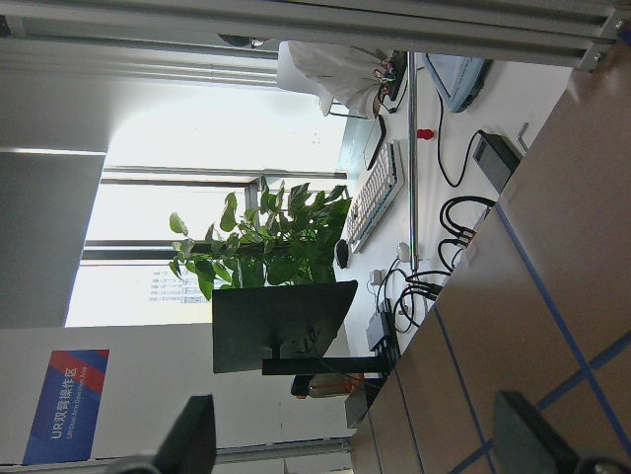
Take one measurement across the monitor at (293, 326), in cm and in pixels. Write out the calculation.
Actual span: about 31.6 cm
Endpoints: (212, 332), (342, 323)
Span in the image = sqrt((342 - 212)^2 + (332 - 323)^2) = 130 px
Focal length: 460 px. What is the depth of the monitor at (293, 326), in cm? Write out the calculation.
Depth = focal length * actual span / span in the image = 460 * 31.6 / 130 = 111.8 cm
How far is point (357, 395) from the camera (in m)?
1.256
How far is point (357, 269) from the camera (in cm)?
147.5
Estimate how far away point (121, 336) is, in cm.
259.5
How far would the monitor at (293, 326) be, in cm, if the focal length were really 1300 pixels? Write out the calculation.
Depth = focal length * actual span / span in the image = 1300 * 31.6 / 130 = 316.0 cm
